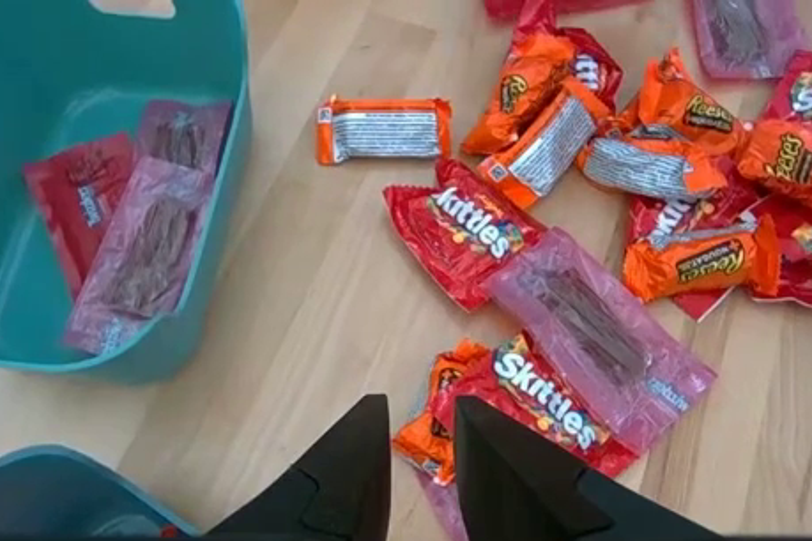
Operator: What left-right shift would put the TCP in line with the orange candy at x=708, y=259?
[A] 15 centimeters left
[B] 15 centimeters right
Robot: [B] 15 centimeters right
Operator: Say how far the tool tip is from the dark teal bin at x=39, y=78.
[A] 64 centimeters
[B] 33 centimeters
Robot: [B] 33 centimeters
Operator: Which way should I jog the tool to line it up with the red packet at x=78, y=182, left or right?
[A] right
[B] left
Robot: [B] left
Operator: How much higher or lower than the tool line is the red packet at x=78, y=182, as seen by the wrist camera?
[A] 2 centimeters up
[B] 2 centimeters down
Robot: [A] 2 centimeters up
Operator: Would the gripper still be short of the red packet at x=78, y=182 after advancing 40 centimeters in the direction it points?
[A] No
[B] Yes
Robot: [A] No
Operator: How far must I push the gripper forward so the fingertips line up with the orange candy at x=708, y=259?
[A] 18 centimeters
[B] 12 centimeters
Robot: [A] 18 centimeters
